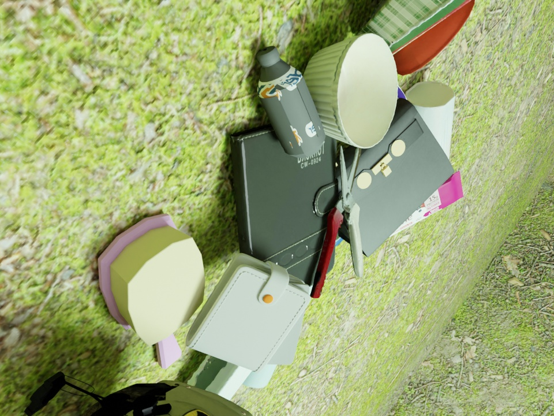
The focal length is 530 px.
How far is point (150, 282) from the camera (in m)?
0.52
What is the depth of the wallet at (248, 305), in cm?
55.2
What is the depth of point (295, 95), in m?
0.49
